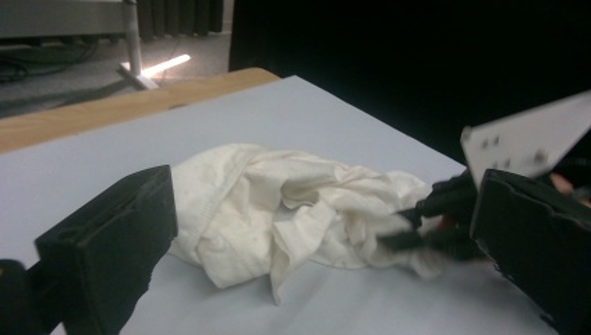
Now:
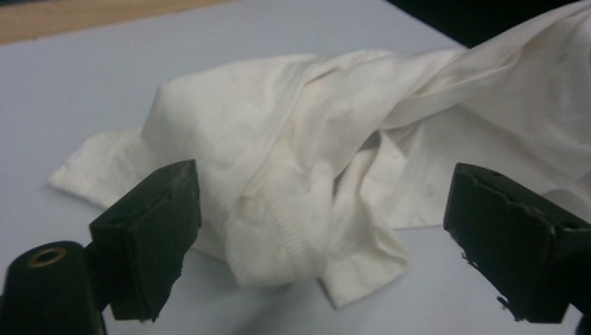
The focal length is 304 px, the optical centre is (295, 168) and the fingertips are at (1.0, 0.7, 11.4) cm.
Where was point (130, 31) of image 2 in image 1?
[141, 125]
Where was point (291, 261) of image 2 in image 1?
[246, 267]
